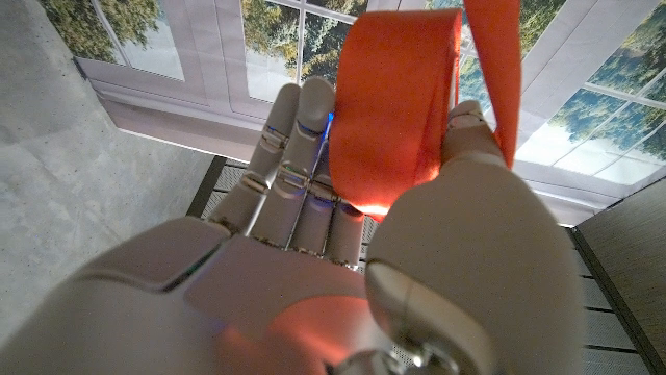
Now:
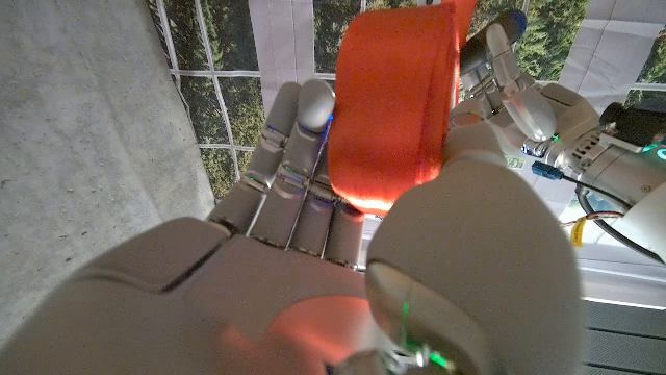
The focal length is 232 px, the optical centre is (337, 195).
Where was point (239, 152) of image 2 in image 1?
out of view
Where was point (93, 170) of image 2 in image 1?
out of view
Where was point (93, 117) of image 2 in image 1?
out of view
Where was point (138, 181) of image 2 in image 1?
out of view
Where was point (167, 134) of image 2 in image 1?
out of view
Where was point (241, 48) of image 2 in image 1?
out of view
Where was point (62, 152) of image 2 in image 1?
out of view
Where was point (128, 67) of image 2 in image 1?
out of view
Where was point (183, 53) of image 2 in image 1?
out of view
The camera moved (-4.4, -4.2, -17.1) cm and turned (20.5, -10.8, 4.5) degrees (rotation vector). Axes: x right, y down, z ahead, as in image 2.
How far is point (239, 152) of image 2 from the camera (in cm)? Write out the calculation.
Match in image 1: out of view, so can't triangulate
Estimated depth: about 74.6 cm
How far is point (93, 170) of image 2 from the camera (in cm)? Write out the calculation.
Match in image 1: out of view, so can't triangulate
Estimated depth: about 54.6 cm
